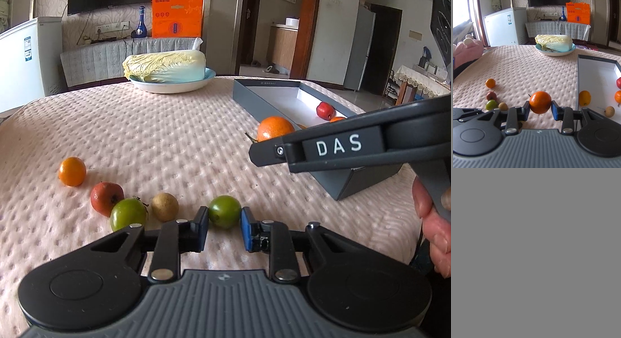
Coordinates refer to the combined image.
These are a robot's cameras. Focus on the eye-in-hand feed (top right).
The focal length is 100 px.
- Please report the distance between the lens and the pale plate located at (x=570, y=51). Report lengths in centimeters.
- About 38.3 cm.
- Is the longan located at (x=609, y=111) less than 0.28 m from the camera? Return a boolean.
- True
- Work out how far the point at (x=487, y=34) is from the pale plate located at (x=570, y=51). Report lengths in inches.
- It's about 84.4 in.
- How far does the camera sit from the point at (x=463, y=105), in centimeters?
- Roughly 23.4 cm.
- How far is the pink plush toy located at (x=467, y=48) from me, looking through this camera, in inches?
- I'd say 16.3 in.
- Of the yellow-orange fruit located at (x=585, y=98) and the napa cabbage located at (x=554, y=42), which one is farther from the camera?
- The napa cabbage is deeper.
